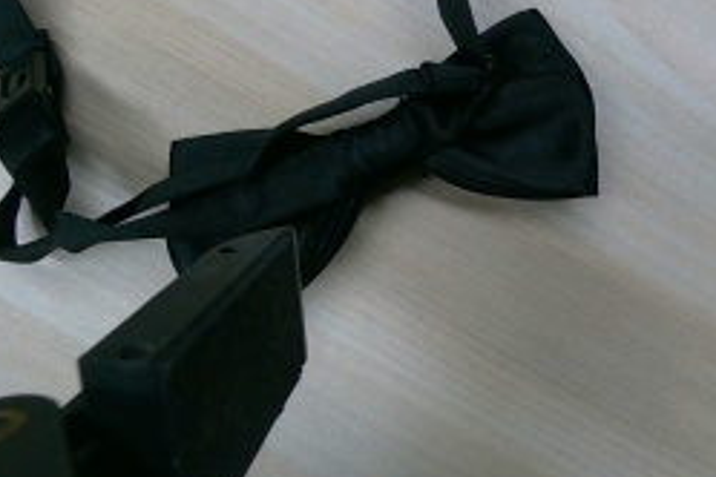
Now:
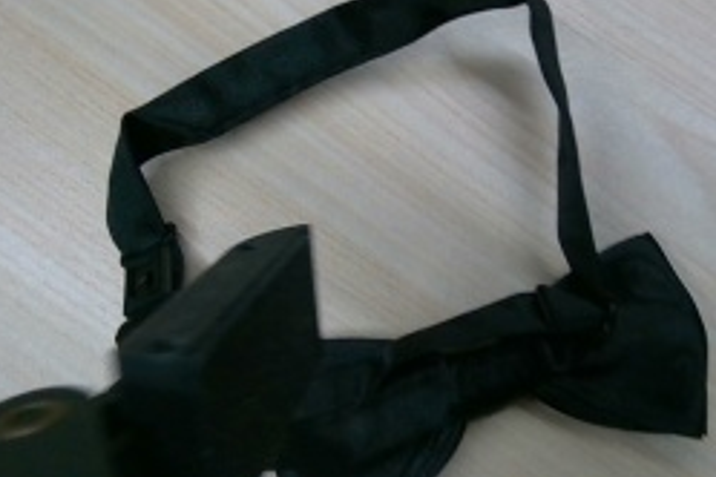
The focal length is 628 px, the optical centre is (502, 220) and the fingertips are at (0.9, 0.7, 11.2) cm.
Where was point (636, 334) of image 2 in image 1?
[523, 105]
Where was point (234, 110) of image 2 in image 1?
out of view
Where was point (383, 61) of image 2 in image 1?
out of view
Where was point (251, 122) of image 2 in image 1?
out of view
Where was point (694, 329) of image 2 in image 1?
[582, 100]
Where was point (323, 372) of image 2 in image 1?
[211, 160]
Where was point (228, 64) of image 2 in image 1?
out of view
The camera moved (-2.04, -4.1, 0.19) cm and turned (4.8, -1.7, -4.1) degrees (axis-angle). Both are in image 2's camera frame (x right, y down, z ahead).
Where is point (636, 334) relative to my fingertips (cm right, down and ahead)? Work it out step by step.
Same point in image 1: (523, 105)
Lens distortion: small
Corrected for the turn = (523, 105) rotated by (-4.8, 1.7, 4.1) degrees = (548, 161)
Disparity in y = 161 - 334 = -173 px
Pixels from centre = 161 - 220 = -59 px
Depth = (focal length · move down - pixels from centre · move ahead) / disparity = (628 · (-4.1) - (-59) · 0.19) / (-173) = (-2574.8 - (-11.21)) / (-173) = -2563.59 / (-173) = 14.8 cm
Right of the camera = (x - centre x) · depth / focal length = (636 - 502) · 14.8 / 628 = 3.2 cm
Down from the camera = (y - centre y) · depth / focal length = (334 - 220) · 14.8 / 628 = 2.7 cm
Offset = (right, down, depth) - fingertips = (3.2, 2.7, 14.8) - (0.9, 0.7, 11.2) = (2.3, 2.0, 3.6) cm
Would the fingertips close on that exact spot? no
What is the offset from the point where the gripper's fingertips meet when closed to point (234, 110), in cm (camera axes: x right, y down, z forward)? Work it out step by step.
Same point in image 1: out of view, so can't triangulate
Estimated depth ≈ 15.1 cm
Right of the camera = (x - centre x) · depth / focal length = (234 - 502) · 15.1 / 628 = -6.4 cm
Down from the camera = (y - centre y) · depth / focal length = (110 - 220) · 15.1 / 628 = -2.6 cm
Offset = (right, down, depth) - fingertips = (-6.4, -2.6, 15.1) - (0.9, 0.7, 11.2) = (-7.3, -3.3, 3.9) cm
Would the fingertips close on that exact spot? no
